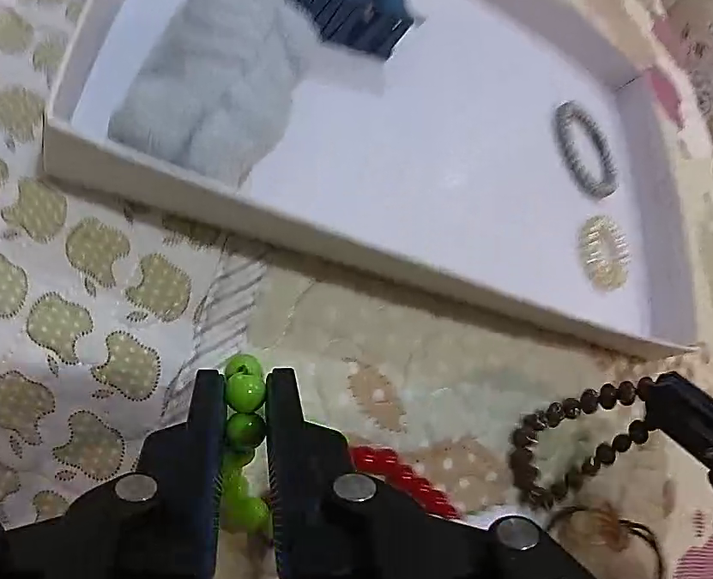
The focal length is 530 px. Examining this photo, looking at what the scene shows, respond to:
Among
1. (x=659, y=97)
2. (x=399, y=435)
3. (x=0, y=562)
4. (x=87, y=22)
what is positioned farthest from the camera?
(x=659, y=97)

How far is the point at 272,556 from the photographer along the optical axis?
150 mm

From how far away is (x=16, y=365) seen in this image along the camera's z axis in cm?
12.4

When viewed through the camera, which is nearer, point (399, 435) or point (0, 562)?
point (0, 562)

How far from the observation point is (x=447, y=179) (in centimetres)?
22.5

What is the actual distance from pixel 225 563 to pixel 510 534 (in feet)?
0.343

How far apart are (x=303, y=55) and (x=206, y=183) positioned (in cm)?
6.7

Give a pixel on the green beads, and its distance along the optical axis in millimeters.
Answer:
[245,424], 122 millimeters

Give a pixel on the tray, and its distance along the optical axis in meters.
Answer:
(419, 175), 0.216 meters

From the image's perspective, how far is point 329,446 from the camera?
0.315 feet

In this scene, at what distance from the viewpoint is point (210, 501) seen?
0.079 meters

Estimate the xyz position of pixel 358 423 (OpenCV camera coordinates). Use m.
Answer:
(0.002, 0.046, 0.178)

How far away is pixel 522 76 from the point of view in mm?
284

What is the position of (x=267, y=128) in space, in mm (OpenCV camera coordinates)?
(-25, -47, 148)

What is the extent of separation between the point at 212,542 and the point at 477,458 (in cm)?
15.1

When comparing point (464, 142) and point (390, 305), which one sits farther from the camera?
point (464, 142)

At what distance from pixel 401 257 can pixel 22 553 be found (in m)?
0.129

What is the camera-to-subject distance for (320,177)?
7.47 inches

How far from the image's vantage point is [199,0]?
0.134m
